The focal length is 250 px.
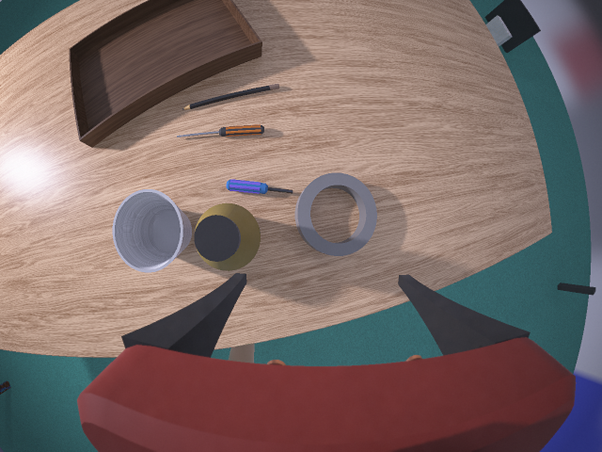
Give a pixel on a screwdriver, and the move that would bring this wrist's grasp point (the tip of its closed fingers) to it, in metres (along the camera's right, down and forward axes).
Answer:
(252, 186), offset (-0.076, -0.084, 0.158)

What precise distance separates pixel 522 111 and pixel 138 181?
875 mm

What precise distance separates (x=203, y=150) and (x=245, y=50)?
0.16 metres

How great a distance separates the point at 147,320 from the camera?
0.978ft

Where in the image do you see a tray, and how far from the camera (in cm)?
(153,58), 30.3 cm

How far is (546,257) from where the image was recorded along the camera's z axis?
1.62 m

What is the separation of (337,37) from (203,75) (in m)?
0.24

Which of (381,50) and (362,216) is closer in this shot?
(362,216)

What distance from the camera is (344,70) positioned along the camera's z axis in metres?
0.36

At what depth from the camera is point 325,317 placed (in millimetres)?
340

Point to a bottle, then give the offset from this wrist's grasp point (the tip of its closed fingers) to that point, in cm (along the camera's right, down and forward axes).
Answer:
[225, 236], offset (-6.3, -2.7, 0.0)

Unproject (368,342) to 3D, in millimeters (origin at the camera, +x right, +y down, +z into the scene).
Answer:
(379, 654, 1284)

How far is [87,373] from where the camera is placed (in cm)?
99.4

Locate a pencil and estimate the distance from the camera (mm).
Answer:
(232,95), 319 mm

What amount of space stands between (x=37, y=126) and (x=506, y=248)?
975 millimetres

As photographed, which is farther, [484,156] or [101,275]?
[484,156]

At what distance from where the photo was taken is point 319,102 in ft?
1.14

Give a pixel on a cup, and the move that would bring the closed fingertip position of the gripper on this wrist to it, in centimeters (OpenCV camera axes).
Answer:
(150, 231), offset (-21.6, -2.7, 13.9)

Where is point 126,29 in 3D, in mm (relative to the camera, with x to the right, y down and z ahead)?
(-331, -372, 292)

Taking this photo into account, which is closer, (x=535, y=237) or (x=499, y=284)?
(x=535, y=237)

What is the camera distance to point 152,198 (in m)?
0.25

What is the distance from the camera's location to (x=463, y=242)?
1.258 feet
